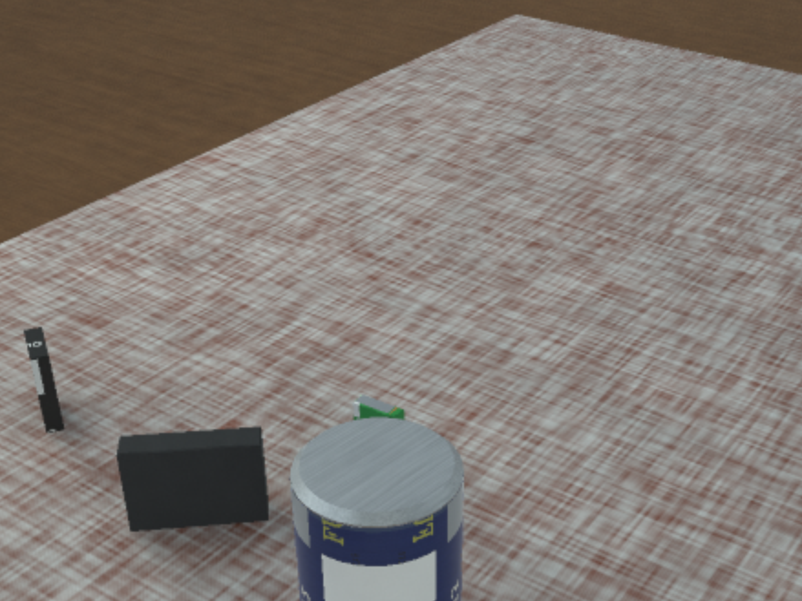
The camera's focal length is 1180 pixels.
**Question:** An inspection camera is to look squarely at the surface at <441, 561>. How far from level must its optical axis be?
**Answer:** about 0 deg

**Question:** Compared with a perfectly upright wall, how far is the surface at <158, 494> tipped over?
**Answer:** about 0 deg

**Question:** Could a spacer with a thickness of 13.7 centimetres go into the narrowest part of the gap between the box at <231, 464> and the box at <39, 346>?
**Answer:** no

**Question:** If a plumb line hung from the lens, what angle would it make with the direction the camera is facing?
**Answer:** about 60 deg

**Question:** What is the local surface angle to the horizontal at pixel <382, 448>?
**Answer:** about 0 deg

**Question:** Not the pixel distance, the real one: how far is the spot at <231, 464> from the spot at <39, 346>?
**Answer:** about 15.6 centimetres

